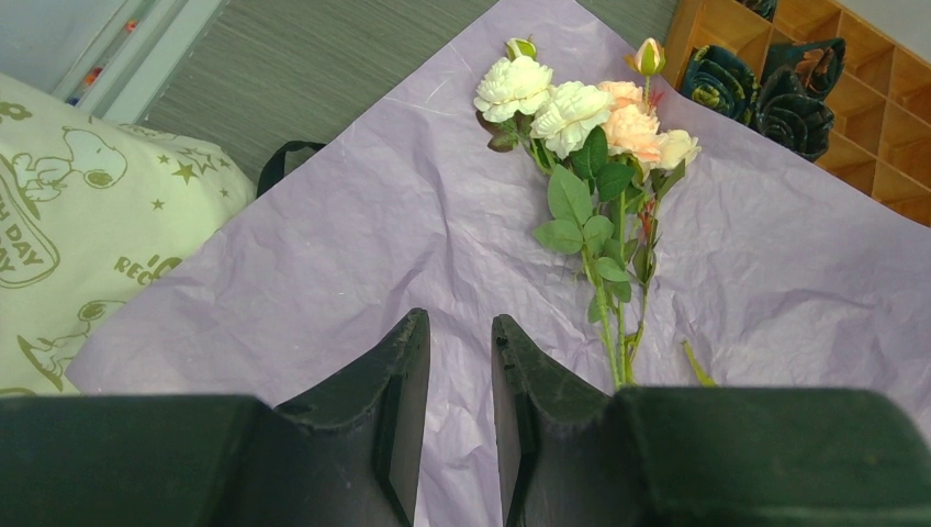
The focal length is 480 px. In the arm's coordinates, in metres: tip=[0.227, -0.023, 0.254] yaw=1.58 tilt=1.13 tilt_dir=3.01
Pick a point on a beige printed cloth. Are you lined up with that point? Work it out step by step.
Beige printed cloth: at (66, 209)
Spot straight below the gripper: (374, 359)
Offset right in the image ≈ -0.172 m
Offset up in the image ≈ 0.068 m
Image right, in the arm's axes = (cos(yaw), sin(yaw)) = (cos(1.58), sin(1.58)) = (-0.009, 1.000)
Image up, in the arm's axes = (-sin(yaw), cos(yaw)) = (-1.000, -0.009)
Move = offset right × image right + offset up × image up = -0.172 × (-0.009, 1.000) + 0.068 × (-1.000, -0.009) = (-0.066, -0.173) m
Target = tip + move = (0.227, -0.023) + (-0.066, -0.173) = (0.161, -0.196) m
Distance to move = √((-0.066)² + (-0.173)²) = 0.185 m
Lined up (within 0.02 m)? 0.185 ≥ 0.02, so no
